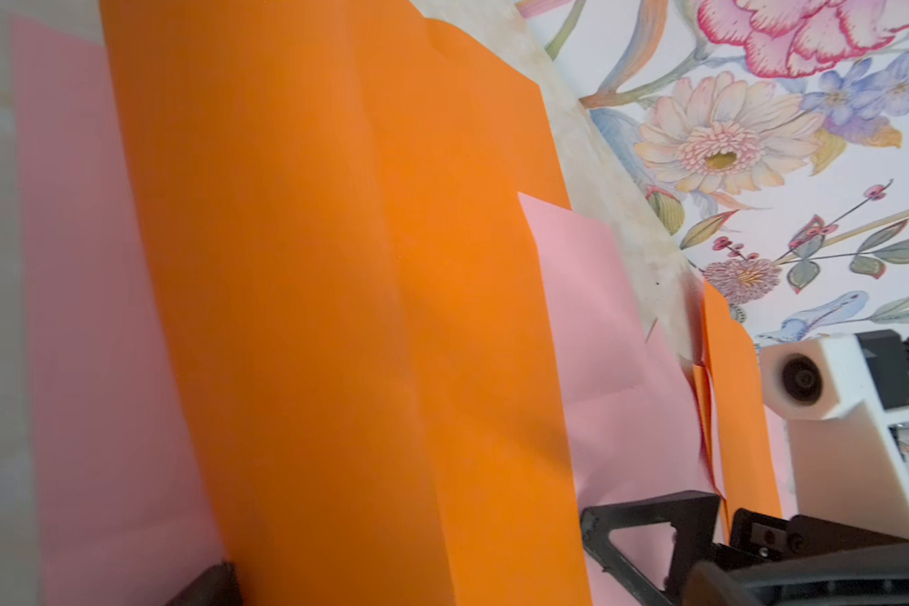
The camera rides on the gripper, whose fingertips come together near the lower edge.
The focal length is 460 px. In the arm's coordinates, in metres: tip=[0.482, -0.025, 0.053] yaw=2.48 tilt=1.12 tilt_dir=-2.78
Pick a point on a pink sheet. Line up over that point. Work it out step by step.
Pink sheet: at (128, 529)
Where the gripper would land: (354, 582)
Offset right in the image ~ -0.053 m
Offset up in the image ~ 0.012 m
Image right, in the arm's axes = (cos(yaw), sin(yaw)) = (cos(2.48), sin(2.48)) = (-0.789, 0.614)
Image up, in the arm's axes = (-sin(yaw), cos(yaw)) = (-0.614, -0.789)
Move = offset right * image right + offset up * image up = -0.053 * (-0.789, 0.614) + 0.012 * (-0.614, -0.789) = (0.034, -0.042) m
Target = tip + move = (0.482, -0.025) + (0.034, -0.042) = (0.516, -0.067) m
Distance to move = sqrt(0.034**2 + (-0.042)**2) = 0.054 m
Lined up to begin with (within 0.02 m)? 0.054 >= 0.02, so no
